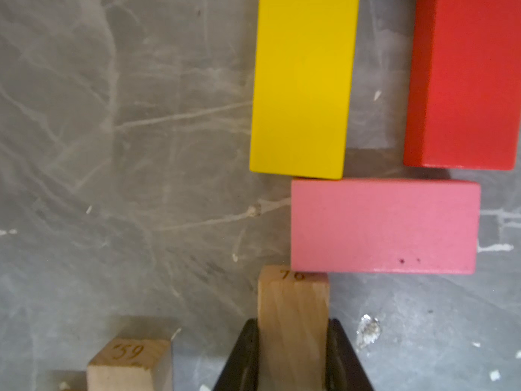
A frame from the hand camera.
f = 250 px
need width of the pink block at (364, 224)
I need it in mm. No need to be exact. Reply in plain English.
About 29 mm.

How long is the pink block at (364, 224), measured along its longest visible side, in mm? No need to be exact. Reply in plain English.
About 59 mm, I think.

What's the distance to the yellow block at (309, 2) from the camera position, in mm? No need to be exact. Reply in plain English.
That's 75 mm.

